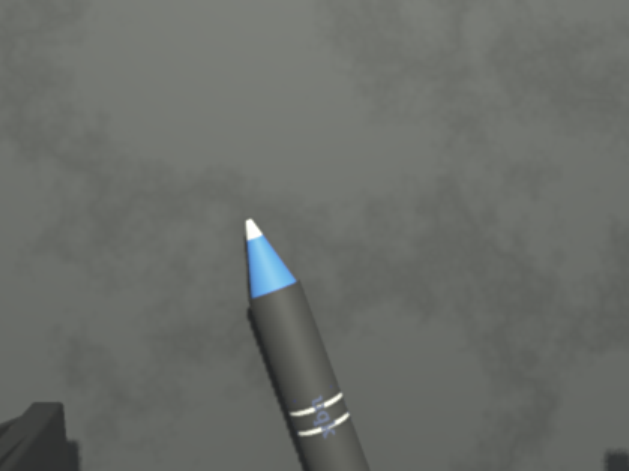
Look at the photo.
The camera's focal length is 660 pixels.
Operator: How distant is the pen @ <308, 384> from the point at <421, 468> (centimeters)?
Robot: ~3.2 cm
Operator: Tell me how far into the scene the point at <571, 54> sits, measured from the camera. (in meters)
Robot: The point at <571, 54> sits about 0.142 m away.
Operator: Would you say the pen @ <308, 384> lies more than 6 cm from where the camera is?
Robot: yes
